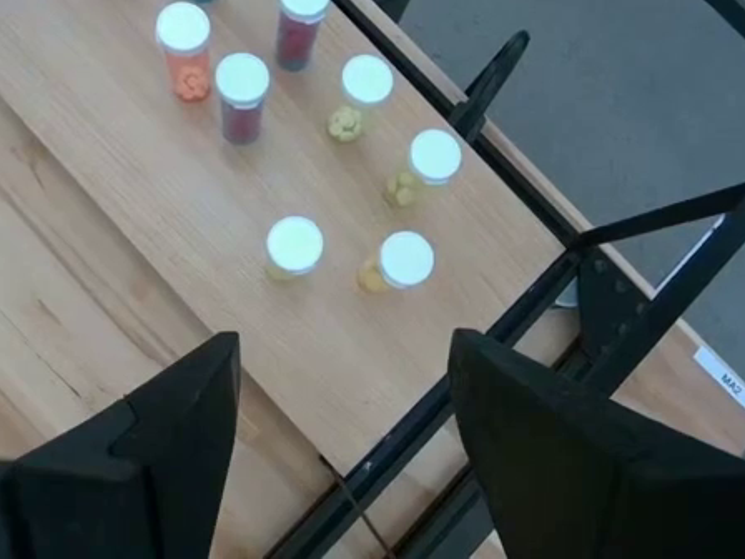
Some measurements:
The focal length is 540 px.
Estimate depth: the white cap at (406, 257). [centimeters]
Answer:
25.9cm
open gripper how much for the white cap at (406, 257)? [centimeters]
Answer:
2.6cm
